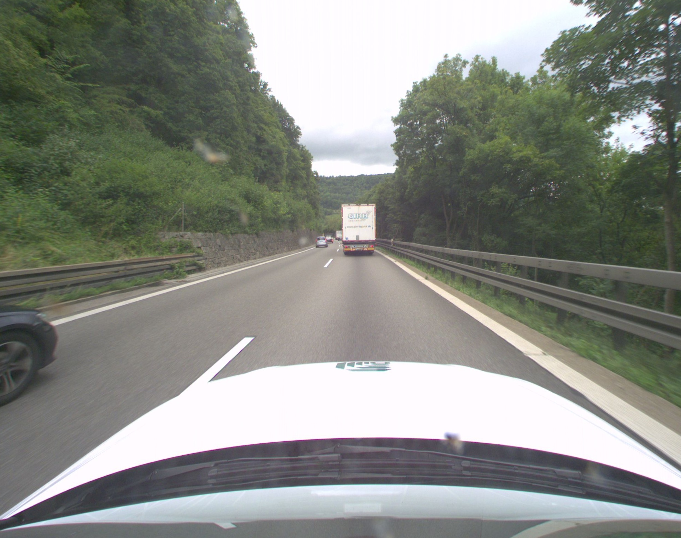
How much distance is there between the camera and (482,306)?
7244mm

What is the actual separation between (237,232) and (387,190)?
130ft

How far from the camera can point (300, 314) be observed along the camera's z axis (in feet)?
21.9

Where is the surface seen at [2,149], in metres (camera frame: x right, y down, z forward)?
(-11.40, -4.03, 11.58)

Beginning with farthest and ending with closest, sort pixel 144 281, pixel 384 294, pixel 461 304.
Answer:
pixel 144 281
pixel 384 294
pixel 461 304

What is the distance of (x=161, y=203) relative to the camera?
1419 cm

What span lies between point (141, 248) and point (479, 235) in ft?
62.6

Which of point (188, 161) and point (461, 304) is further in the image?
point (188, 161)

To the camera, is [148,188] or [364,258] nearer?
[148,188]

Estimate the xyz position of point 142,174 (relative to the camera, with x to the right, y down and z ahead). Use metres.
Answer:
(-8.23, -3.96, 14.09)

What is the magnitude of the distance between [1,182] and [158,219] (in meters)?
4.66

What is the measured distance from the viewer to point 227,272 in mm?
14912

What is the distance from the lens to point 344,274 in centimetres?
1376

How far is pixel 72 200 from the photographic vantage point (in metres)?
12.3

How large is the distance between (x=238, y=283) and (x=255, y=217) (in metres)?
14.1

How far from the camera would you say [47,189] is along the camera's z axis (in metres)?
11.7

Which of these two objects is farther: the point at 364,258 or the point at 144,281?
the point at 364,258

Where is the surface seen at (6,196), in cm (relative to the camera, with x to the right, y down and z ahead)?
(-1036, -227, 1079)

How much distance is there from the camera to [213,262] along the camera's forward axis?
1605 cm

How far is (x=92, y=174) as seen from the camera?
40.2ft

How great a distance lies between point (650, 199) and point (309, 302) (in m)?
10.6

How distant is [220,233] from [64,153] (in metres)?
6.92

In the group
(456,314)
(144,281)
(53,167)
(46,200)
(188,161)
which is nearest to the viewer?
(456,314)
